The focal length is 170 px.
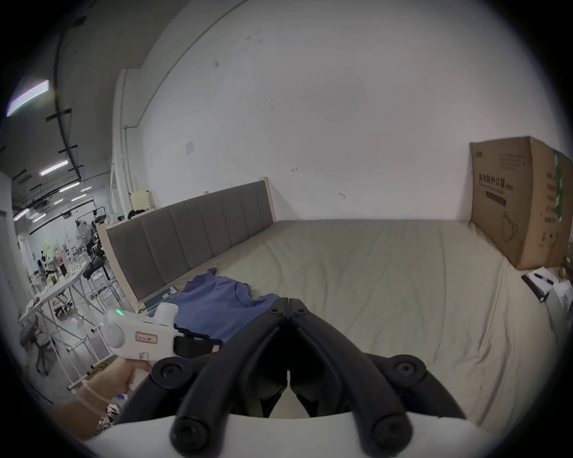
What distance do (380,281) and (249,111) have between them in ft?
4.952

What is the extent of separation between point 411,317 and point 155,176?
380.0cm

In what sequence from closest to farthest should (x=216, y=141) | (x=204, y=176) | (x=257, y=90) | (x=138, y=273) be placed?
(x=138, y=273)
(x=257, y=90)
(x=216, y=141)
(x=204, y=176)

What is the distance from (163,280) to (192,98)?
206.1 centimetres

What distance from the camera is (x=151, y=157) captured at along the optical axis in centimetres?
244.9

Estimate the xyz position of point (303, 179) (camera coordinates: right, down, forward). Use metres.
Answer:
(0.129, -0.365, 1.207)

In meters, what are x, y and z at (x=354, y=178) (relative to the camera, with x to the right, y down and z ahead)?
(0.446, -0.333, 1.021)

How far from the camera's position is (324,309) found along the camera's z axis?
0.414 m

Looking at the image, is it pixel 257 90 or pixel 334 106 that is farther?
pixel 257 90

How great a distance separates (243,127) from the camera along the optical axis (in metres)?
1.294

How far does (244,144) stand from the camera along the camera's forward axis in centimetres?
134.9

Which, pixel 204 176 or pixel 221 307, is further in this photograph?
pixel 204 176

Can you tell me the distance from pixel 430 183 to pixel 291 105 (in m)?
1.088

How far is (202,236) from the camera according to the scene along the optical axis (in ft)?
2.801

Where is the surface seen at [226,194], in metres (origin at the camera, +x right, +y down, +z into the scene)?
(-0.371, -0.216, 0.998)

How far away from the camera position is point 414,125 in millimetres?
693

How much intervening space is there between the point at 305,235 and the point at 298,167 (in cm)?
54.2

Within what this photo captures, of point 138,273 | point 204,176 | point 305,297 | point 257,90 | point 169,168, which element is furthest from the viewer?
point 169,168

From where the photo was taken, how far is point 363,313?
1.210ft

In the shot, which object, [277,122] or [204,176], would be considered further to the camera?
[204,176]

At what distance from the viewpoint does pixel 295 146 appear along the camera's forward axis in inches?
45.13

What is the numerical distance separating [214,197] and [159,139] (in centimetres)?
252.1

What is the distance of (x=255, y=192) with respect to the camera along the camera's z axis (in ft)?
4.020
